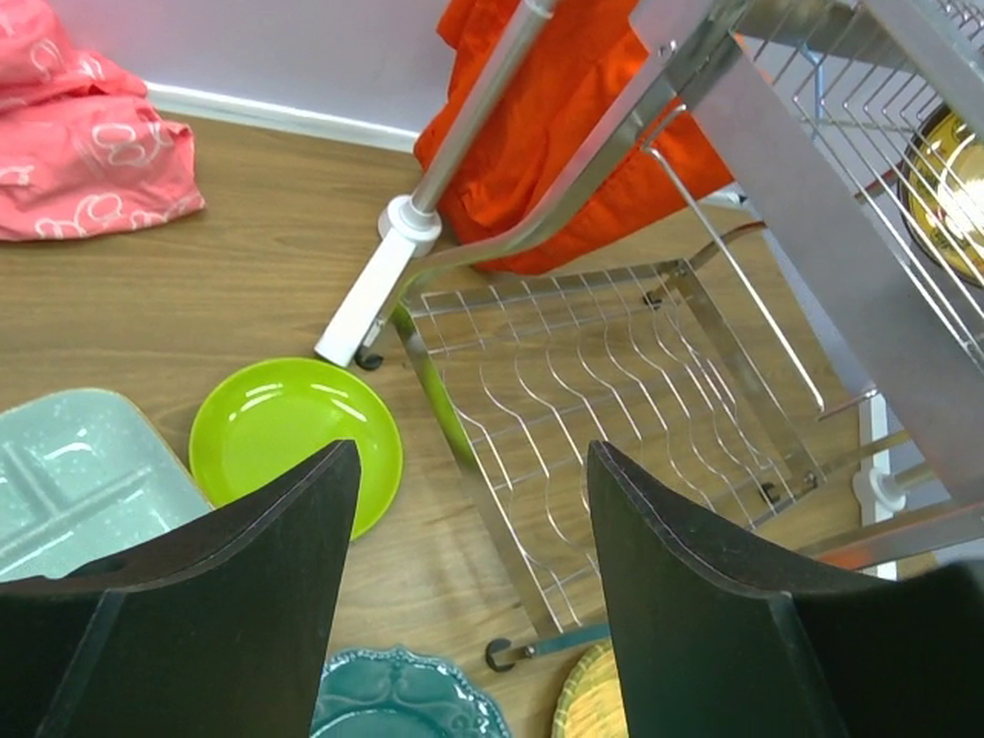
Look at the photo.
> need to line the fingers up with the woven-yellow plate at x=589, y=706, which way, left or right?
right
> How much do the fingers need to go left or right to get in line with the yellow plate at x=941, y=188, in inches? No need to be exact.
right: 12
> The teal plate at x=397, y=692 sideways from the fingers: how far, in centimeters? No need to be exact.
left: 6
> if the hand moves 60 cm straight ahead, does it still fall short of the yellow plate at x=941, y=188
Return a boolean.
False
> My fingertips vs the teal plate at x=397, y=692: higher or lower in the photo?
Higher
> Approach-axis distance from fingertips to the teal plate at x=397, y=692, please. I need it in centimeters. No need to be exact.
1
